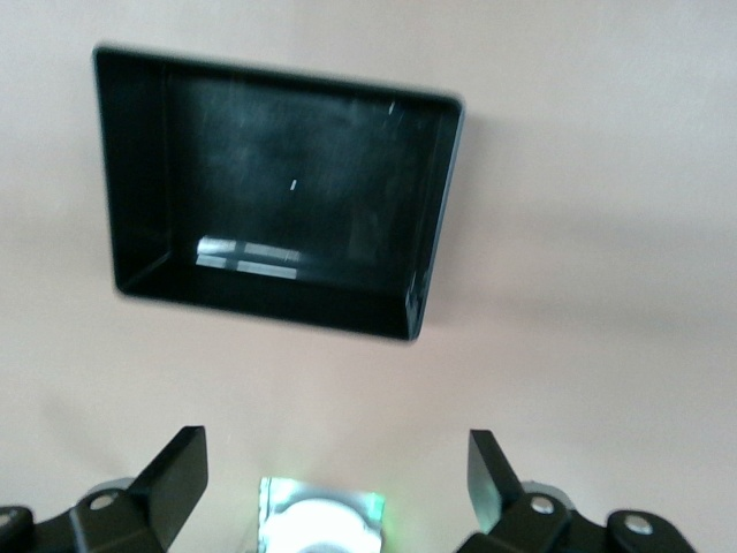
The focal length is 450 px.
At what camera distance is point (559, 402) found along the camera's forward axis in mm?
587

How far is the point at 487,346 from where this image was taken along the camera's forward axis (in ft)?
1.854

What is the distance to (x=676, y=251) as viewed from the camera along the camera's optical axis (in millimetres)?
501

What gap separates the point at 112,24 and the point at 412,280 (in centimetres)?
42.3

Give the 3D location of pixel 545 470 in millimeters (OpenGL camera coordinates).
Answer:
(248, -274, -631)

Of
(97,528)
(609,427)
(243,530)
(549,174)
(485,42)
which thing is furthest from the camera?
(243,530)

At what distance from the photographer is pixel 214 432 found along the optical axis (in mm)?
656

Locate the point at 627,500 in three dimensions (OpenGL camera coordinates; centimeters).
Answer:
(37.0, -32.2, -63.9)

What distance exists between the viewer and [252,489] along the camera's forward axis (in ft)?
2.274

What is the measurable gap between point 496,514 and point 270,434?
588 millimetres

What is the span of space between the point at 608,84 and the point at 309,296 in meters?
0.384

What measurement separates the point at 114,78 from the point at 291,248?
0.789ft

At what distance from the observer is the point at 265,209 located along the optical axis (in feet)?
1.692

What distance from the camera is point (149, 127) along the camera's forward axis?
18.29 inches

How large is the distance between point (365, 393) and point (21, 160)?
511 millimetres

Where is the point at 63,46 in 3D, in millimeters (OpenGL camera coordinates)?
(-330, 249, -474)

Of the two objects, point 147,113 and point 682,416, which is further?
point 682,416

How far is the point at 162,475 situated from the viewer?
0.390 feet

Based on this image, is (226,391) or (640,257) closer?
(640,257)

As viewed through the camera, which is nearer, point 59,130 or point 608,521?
point 608,521

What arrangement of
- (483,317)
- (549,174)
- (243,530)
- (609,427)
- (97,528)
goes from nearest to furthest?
1. (97,528)
2. (549,174)
3. (483,317)
4. (609,427)
5. (243,530)

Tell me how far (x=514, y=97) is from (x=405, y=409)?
1.347ft

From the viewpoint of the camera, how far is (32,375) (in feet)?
2.112
